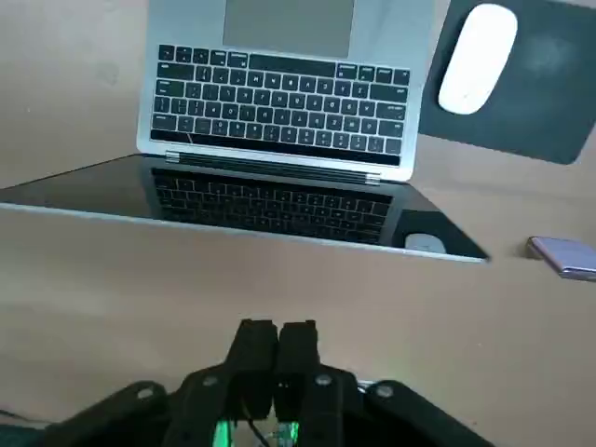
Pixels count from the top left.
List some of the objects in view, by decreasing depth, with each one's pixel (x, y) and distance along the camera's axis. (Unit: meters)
dark gray mouse pad: [542, 105]; 0.427 m
white computer mouse: [484, 45]; 0.387 m
silver laptop: [332, 87]; 0.384 m
white computer mouse: [421, 241]; 0.220 m

